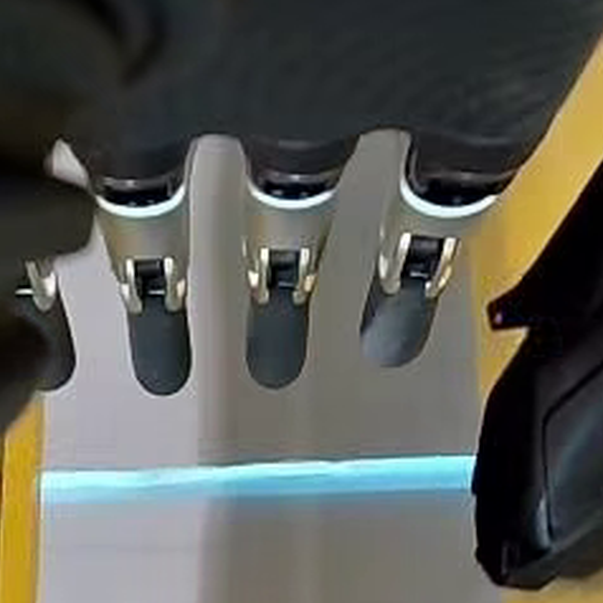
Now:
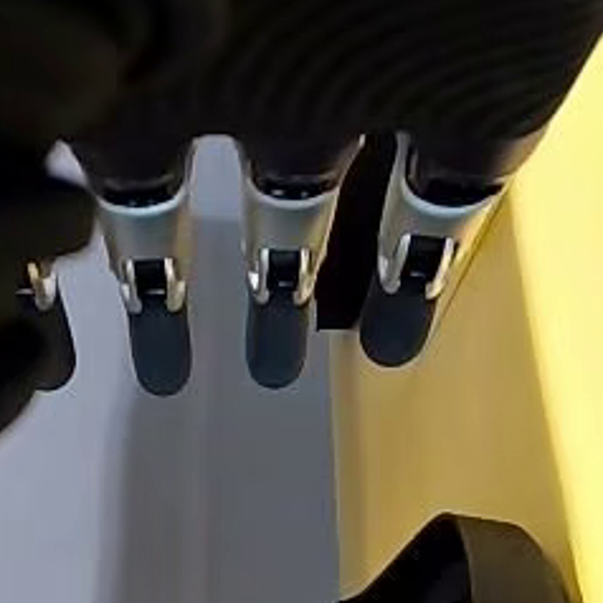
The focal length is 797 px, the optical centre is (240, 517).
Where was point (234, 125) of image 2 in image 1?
on the gripper
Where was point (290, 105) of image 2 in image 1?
on the gripper
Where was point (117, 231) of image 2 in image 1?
on the gripper
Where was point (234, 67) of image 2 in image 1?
on the gripper
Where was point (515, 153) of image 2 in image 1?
on the gripper
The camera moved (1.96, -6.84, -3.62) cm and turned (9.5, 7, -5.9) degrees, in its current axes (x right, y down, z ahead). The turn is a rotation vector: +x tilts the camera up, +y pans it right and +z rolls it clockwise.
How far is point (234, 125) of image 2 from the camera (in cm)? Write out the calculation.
Match in image 1: it moves with the camera, so can't triangulate
Depth ≈ 8.2 cm
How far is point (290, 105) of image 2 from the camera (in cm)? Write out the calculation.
Match in image 1: it moves with the camera, so can't triangulate
Depth ≈ 7.9 cm
